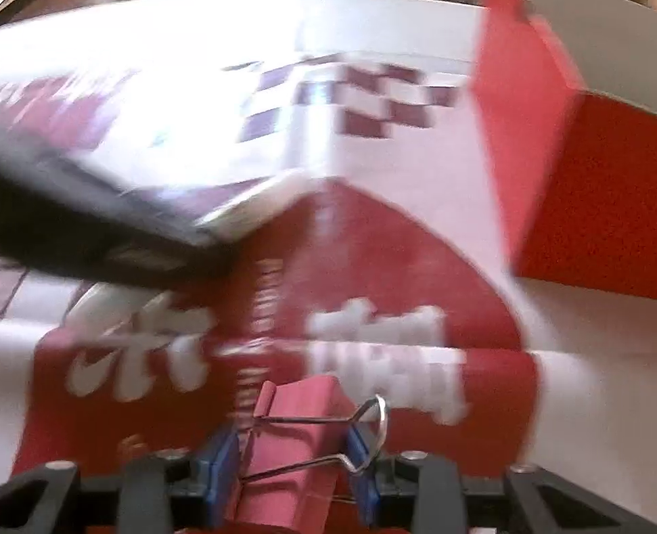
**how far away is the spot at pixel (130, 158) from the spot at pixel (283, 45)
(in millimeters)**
Roughly 194 millimeters in a straight line.

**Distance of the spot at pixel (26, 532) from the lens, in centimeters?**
Roughly 5.7 centimeters.

